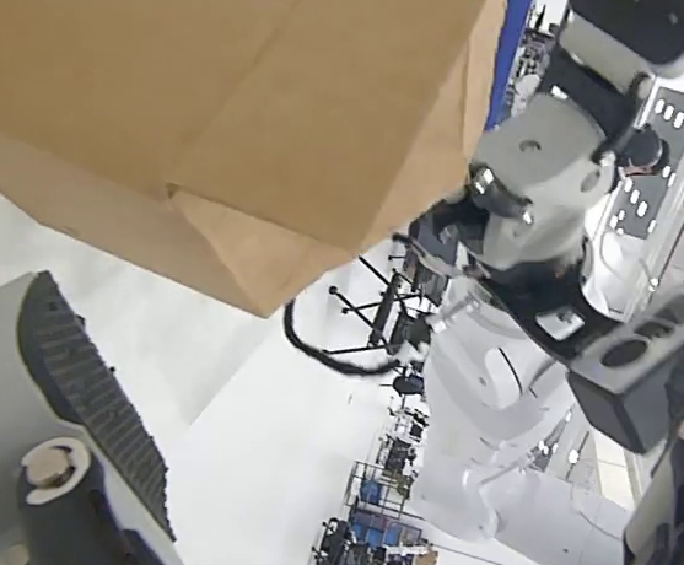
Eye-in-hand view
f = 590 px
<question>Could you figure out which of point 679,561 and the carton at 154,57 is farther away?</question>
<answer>The carton at 154,57</answer>
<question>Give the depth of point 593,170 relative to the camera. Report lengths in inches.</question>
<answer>9.1 inches</answer>
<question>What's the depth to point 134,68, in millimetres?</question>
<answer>127 millimetres</answer>
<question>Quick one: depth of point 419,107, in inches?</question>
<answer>4.9 inches</answer>
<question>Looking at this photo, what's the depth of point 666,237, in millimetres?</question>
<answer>6498 millimetres</answer>
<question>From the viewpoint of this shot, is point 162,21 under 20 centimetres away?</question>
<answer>Yes</answer>
